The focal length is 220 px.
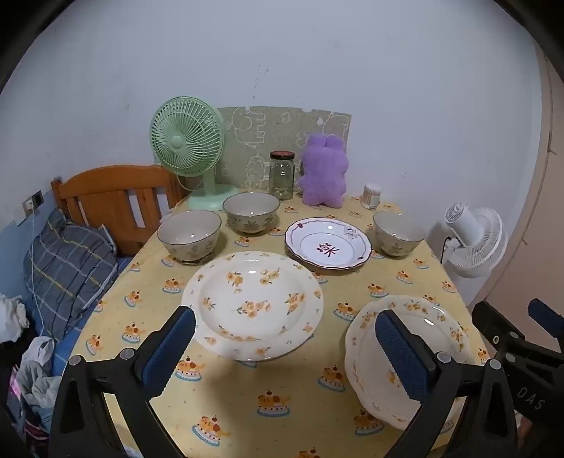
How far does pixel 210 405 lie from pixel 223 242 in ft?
1.08

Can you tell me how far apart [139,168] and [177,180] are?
0.18 meters

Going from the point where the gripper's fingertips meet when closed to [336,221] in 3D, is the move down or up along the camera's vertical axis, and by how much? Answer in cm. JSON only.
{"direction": "up", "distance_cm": 9.0}

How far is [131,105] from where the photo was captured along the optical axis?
51.6 cm

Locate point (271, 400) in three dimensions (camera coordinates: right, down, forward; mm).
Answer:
(-15, 178, 204)

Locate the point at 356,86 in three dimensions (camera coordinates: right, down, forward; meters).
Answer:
(0.218, -0.480, 0.495)

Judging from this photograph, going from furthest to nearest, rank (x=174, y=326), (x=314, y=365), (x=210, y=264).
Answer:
(x=210, y=264), (x=314, y=365), (x=174, y=326)

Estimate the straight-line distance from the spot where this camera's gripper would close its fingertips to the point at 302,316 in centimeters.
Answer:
15.7

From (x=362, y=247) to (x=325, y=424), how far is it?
0.33 metres

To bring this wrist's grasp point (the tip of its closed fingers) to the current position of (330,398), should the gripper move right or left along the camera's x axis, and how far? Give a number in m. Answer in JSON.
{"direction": "right", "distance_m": 0.055}

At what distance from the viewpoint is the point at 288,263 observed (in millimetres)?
360

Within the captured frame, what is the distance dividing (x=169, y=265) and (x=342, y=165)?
0.51 m

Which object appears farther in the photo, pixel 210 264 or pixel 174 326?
pixel 210 264

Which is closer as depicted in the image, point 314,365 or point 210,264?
point 314,365

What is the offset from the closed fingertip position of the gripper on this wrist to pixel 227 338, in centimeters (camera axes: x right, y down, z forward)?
(-6.9, 7.9, 11.4)

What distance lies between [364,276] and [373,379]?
0.673 feet

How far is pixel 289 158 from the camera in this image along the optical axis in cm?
57.1

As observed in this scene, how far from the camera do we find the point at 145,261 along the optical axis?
382mm

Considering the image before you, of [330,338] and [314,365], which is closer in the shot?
[314,365]

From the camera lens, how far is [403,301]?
0.29 metres

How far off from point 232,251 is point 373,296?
0.28 metres

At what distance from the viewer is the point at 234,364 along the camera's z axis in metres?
0.24

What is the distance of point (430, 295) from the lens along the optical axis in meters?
0.34

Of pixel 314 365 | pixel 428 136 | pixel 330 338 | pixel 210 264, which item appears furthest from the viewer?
pixel 428 136

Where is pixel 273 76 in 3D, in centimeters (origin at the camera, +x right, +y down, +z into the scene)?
(-3.3, -50.0, 49.5)

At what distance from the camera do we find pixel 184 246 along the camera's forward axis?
32.6cm

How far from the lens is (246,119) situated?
0.58 metres
